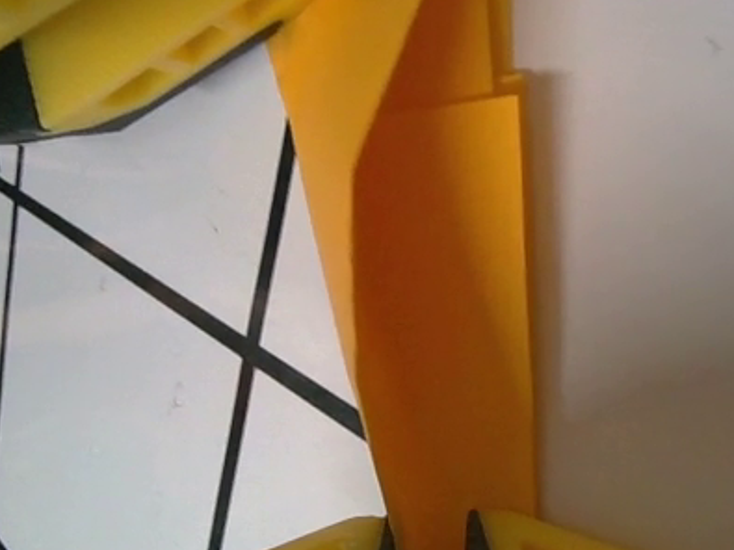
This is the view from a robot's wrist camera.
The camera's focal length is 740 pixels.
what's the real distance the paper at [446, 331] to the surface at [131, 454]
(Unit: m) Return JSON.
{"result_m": 0.096}

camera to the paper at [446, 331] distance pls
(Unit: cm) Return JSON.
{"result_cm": 9.4}

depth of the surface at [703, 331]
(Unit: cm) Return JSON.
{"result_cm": 7.6}

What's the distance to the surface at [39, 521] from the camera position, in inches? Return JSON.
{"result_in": 7.7}

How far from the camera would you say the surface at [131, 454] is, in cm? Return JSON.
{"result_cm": 16.1}

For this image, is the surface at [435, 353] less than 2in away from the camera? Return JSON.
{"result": false}

